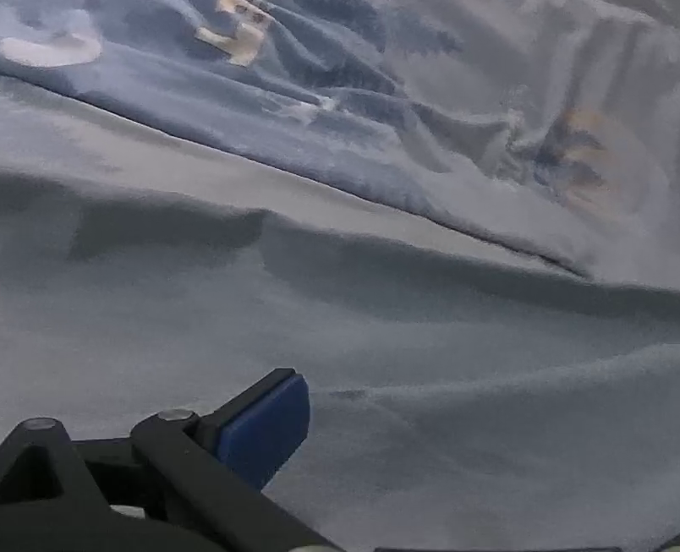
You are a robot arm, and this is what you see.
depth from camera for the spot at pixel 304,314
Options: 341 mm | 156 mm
341 mm
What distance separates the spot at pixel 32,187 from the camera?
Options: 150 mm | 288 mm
288 mm
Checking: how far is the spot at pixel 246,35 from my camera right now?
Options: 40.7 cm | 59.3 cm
59.3 cm
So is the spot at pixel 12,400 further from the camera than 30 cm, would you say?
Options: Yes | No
No
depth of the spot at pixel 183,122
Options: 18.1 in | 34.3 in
18.1 in
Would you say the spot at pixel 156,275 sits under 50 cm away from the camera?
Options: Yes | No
Yes
